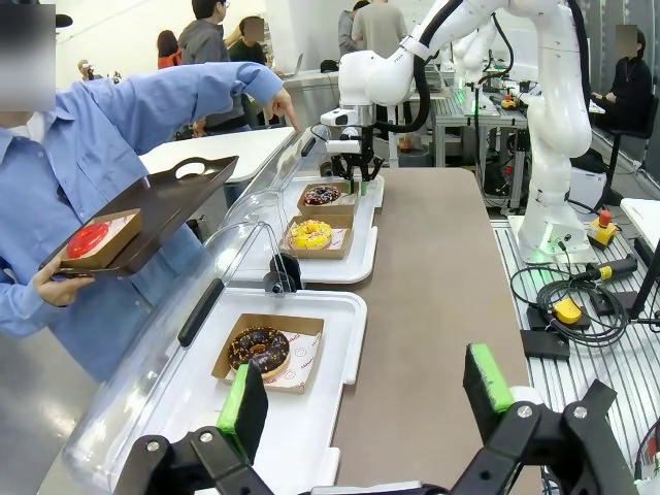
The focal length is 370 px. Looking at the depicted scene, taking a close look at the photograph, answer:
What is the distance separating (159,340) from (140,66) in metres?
4.882

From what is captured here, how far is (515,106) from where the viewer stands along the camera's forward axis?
217.1 centimetres

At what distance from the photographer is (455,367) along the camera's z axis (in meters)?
0.501

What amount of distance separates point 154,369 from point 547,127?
0.867 m

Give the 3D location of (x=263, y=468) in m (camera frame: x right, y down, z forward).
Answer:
(-0.079, 0.263, 0.396)

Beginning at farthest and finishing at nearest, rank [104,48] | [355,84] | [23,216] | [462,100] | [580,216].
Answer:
[104,48] > [462,100] > [580,216] > [355,84] > [23,216]

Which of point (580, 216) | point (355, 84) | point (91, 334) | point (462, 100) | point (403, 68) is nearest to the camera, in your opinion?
point (91, 334)

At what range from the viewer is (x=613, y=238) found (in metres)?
0.874

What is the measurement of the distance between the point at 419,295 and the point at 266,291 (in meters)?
0.264

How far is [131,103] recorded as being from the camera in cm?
64.9

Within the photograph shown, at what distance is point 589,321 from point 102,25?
17.880 ft

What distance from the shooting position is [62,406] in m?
1.469

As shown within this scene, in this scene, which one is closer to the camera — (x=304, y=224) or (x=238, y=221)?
(x=238, y=221)

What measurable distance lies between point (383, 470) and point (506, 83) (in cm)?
299.0

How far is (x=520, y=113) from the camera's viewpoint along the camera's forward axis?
82.16 inches

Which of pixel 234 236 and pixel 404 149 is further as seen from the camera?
pixel 404 149

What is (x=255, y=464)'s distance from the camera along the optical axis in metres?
0.402

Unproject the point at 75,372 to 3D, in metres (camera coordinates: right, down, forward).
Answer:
(-1.404, 0.670, 1.662)

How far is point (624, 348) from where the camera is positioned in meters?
0.601

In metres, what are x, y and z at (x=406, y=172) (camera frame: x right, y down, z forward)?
(0.228, -0.232, 1.062)

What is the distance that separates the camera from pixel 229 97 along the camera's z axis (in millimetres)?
761

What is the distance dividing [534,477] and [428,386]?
19.8cm

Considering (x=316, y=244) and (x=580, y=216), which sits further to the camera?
(x=580, y=216)
